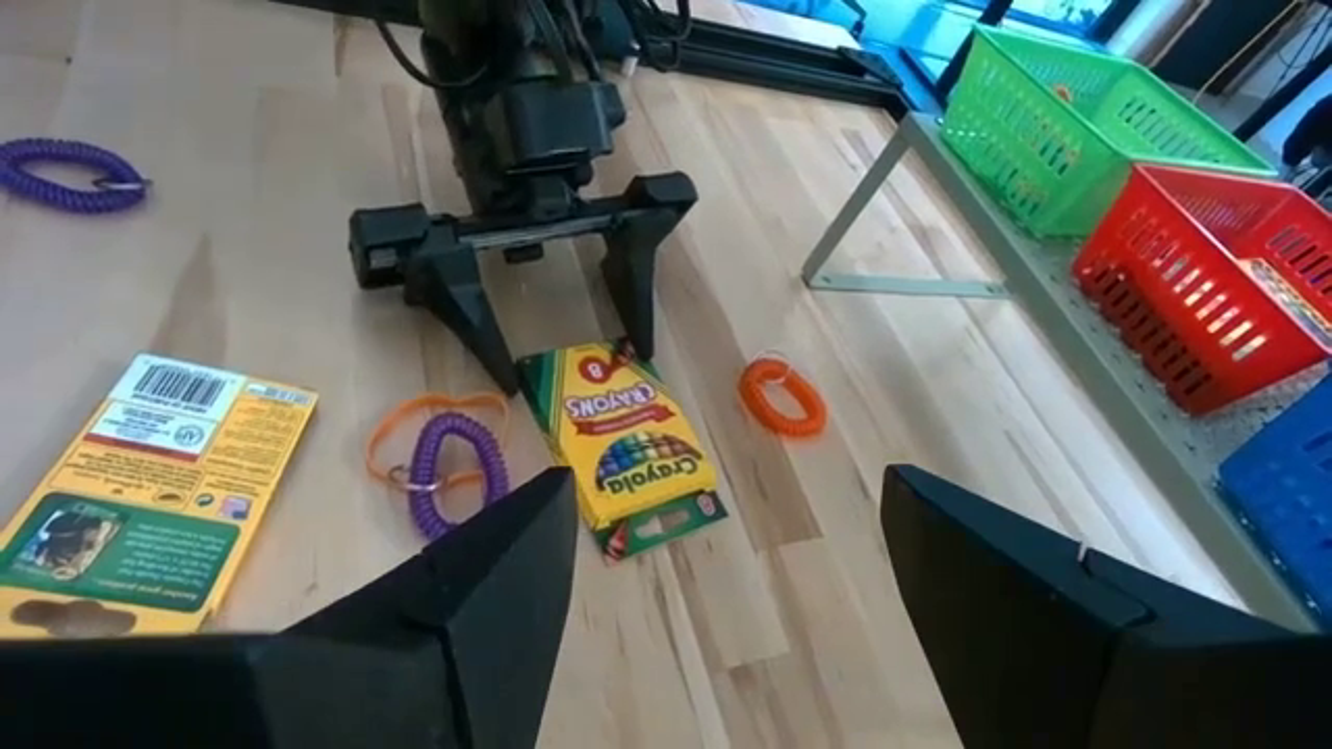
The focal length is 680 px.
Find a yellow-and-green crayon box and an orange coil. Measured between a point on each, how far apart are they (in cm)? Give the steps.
Yellow-and-green crayon box: pixel (617, 427), depth ~ 33.6 cm
Orange coil: pixel (771, 371), depth ~ 40.4 cm
Difference across the image ~ 9.0 cm
Depth difference = 40.4 - 33.6 = 6.8 cm
Distance = sqrt(difference across the image**2 + depth difference**2) = sqrt(9.0**2 + 6.8**2) = 11.3 cm
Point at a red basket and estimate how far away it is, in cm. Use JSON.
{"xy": [1162, 240], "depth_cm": 28.1}
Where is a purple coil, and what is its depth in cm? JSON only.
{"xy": [121, 186], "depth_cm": 32.4}
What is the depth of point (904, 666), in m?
0.321
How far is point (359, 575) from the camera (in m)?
0.262
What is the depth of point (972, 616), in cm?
8.0
